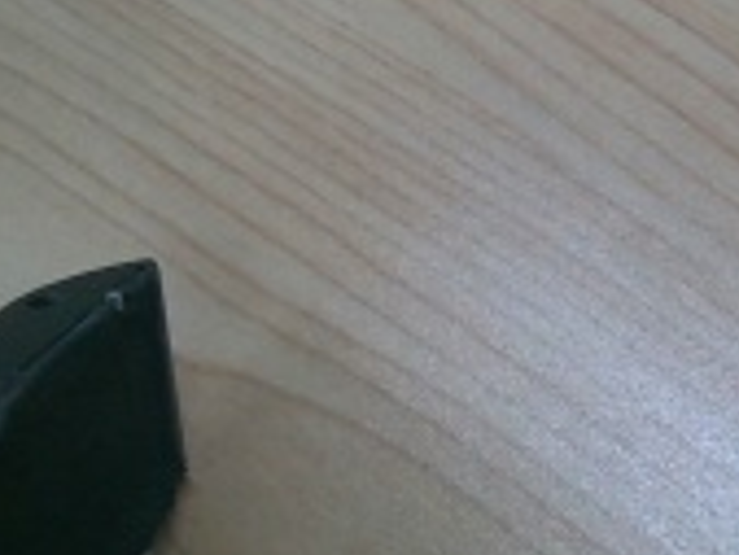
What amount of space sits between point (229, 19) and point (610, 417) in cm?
7.1

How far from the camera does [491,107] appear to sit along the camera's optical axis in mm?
114

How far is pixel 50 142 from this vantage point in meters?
0.12

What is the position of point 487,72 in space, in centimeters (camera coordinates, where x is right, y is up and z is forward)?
(1.5, 2.5, 11.6)

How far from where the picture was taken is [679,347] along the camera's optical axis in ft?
0.32

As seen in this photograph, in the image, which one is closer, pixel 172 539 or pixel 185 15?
pixel 172 539

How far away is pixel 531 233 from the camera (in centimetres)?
10.6

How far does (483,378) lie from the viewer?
0.10 meters

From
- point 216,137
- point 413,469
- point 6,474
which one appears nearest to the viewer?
point 6,474

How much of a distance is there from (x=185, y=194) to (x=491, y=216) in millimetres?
36

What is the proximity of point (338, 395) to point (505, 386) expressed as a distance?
0.02 meters

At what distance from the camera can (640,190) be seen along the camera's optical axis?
10.6cm

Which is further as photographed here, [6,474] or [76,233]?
[76,233]

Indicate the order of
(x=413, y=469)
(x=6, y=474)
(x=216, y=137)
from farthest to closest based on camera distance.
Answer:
(x=216, y=137), (x=413, y=469), (x=6, y=474)

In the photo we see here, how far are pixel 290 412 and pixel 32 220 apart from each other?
0.04 m

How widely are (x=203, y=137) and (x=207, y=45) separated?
0.045 ft

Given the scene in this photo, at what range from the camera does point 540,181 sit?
10.9 cm

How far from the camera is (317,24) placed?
0.12 metres

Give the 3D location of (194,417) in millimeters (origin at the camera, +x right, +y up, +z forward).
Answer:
(-17, -14, 105)

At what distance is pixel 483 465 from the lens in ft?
0.32

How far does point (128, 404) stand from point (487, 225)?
0.04m

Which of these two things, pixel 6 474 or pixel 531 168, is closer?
pixel 6 474

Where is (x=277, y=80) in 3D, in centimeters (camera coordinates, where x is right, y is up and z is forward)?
(-1.1, 2.4, 12.1)
